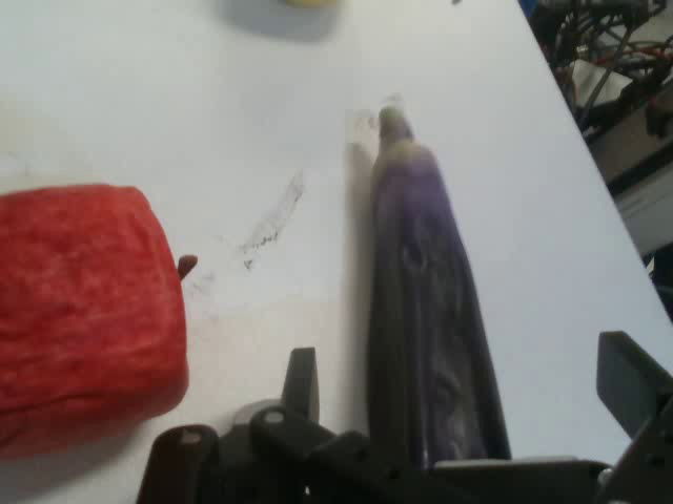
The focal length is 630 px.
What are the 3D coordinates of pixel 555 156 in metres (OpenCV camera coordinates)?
(0.113, -0.049, 0.332)

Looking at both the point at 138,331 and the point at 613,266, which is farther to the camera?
the point at 613,266

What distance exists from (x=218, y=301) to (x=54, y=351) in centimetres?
7.8

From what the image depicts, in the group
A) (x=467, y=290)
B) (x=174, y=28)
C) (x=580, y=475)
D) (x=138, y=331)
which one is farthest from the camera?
(x=174, y=28)

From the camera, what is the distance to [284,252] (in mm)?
244

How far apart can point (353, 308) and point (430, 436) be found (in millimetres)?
65

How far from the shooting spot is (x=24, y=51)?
9.10 inches

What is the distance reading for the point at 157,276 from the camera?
0.169 metres

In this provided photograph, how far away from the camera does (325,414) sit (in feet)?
0.739

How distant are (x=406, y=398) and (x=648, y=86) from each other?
56.4 centimetres

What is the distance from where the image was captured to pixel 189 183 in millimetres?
239

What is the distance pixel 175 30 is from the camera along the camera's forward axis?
0.263 m

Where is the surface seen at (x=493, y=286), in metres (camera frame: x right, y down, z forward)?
(0.069, 0.015, 0.281)

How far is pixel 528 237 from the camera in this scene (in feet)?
0.989

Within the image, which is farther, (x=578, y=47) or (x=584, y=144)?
(x=578, y=47)

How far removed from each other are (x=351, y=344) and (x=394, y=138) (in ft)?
0.281

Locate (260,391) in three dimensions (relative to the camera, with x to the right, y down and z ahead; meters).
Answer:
(-0.026, 0.048, 0.219)

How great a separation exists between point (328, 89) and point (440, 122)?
5.9 cm

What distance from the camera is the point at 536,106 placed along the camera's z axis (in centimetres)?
34.2

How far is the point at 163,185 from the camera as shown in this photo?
0.234 meters

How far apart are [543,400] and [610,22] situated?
0.490 meters

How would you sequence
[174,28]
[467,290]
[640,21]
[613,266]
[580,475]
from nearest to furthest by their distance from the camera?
[580,475] < [467,290] < [174,28] < [613,266] < [640,21]

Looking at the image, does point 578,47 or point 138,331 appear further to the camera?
point 578,47
